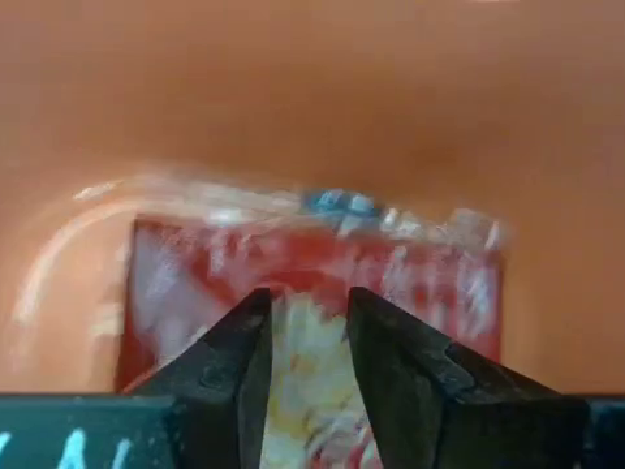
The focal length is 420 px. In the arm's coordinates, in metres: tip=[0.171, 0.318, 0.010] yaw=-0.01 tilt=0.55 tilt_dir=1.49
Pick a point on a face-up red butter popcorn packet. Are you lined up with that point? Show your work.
Face-up red butter popcorn packet: at (201, 262)
Where the gripper would land: (310, 312)
Error right in the image ≈ -0.029 m
Error up in the image ≈ 0.014 m
Image right, in the arm's axes = (cos(yaw), sin(yaw)) = (cos(-0.01), sin(-0.01)) = (1.000, -0.010)
Image up, in the arm's axes = (-sin(yaw), cos(yaw)) = (0.010, 1.000)
Move = error right × image right + error up × image up = -0.029 × (1.000, -0.010) + 0.014 × (0.010, 1.000) = (-0.029, 0.014) m
Target = tip + move = (0.171, 0.318) + (-0.029, 0.014) = (0.142, 0.332) m
Distance to move = √((-0.029)² + 0.014²) = 0.032 m
Lined up (within 0.02 m)? 0.032 ≥ 0.02, so no
